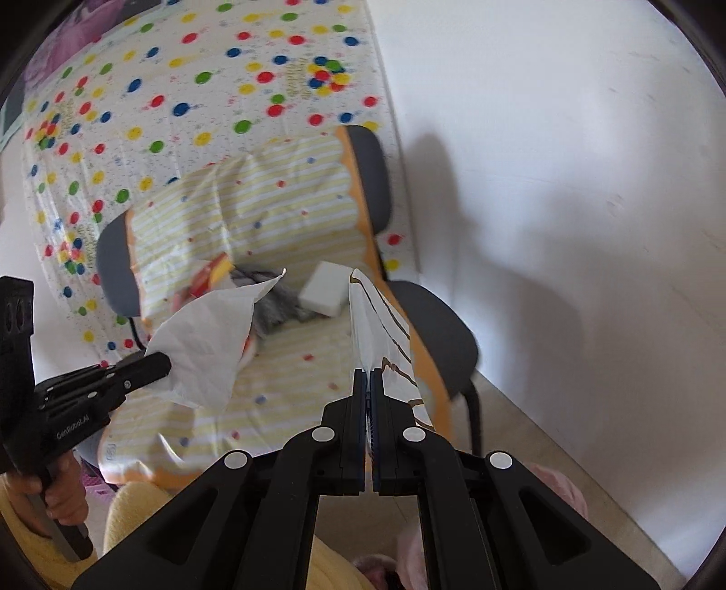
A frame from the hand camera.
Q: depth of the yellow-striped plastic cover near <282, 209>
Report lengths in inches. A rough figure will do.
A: ~21 inches
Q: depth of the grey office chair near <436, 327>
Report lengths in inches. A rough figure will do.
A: ~16 inches
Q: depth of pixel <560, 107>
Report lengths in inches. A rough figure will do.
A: ~12 inches
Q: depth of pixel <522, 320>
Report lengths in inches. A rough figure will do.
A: ~25 inches
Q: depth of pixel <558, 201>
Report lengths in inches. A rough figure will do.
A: ~16 inches
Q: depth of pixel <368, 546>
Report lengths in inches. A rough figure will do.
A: ~19 inches
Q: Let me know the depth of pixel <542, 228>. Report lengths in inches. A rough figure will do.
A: ~19 inches
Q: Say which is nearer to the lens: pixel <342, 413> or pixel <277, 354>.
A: pixel <342, 413>
